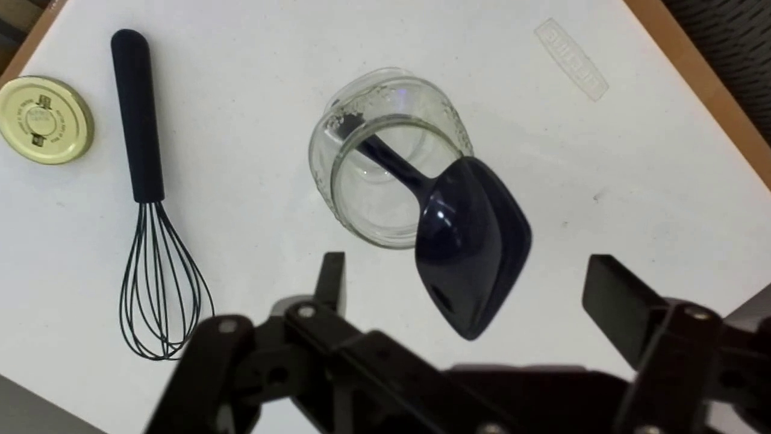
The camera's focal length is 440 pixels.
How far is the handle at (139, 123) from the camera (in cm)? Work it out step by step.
Actual span ≈ 12.4 cm
Edge pixels: (127, 29), (150, 202)
Span in pixels = √((150 - 127)² + (202 - 29)²) = 175 px
Distance = focal length × actual span / span in pixels = 440 × 12.4 / 175 = 31.2 cm
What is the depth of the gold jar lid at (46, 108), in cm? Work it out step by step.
Actual span ≈ 6.5 cm
Edge pixels: (46, 78), (46, 164)
Span in pixels = 164 - 78 = 86 px
Distance = focal length × actual span / span in pixels = 440 × 6.5 / 86 = 33.3 cm
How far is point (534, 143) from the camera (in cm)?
37.3
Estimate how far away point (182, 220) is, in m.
0.377
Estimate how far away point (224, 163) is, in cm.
36.1
